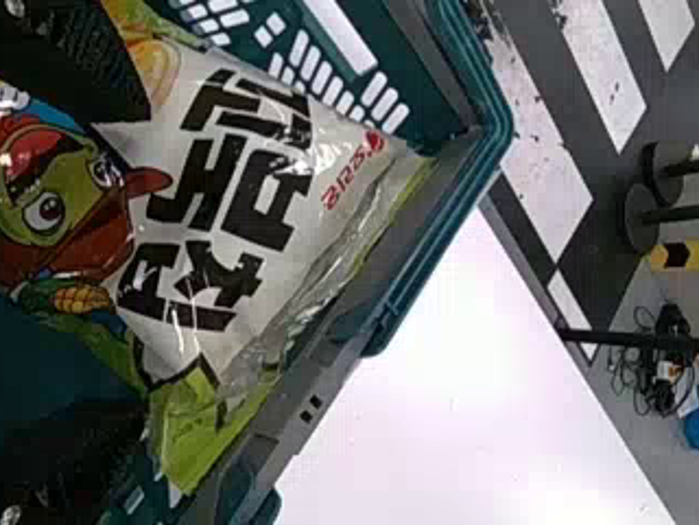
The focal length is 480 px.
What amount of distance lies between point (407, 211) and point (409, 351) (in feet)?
0.685

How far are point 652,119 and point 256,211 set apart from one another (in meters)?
2.778

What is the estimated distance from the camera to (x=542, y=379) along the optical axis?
1.561 ft

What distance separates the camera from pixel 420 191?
20.0 centimetres

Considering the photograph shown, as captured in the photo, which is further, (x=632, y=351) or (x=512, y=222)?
(x=632, y=351)

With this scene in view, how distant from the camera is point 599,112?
6.866 feet

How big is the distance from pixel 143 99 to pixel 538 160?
6.050 feet

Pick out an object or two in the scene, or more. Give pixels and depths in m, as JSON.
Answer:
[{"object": "cartoon character", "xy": [55, 202], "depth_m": 0.164}, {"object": "white bag", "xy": [226, 206], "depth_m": 0.168}]

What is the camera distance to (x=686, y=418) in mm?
2404

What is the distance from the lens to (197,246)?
6.36 inches

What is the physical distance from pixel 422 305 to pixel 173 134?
262 mm

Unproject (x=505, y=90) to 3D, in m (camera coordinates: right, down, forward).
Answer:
(0.555, -0.614, 1.711)

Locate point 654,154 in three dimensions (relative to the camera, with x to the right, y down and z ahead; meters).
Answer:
(1.475, -0.526, 2.350)

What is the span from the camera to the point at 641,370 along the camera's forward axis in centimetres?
215.6

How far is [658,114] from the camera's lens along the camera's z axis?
2434mm

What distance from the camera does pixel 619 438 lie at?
0.557 m

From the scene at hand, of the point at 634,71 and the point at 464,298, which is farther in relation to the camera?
the point at 634,71

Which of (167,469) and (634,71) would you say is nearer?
(167,469)
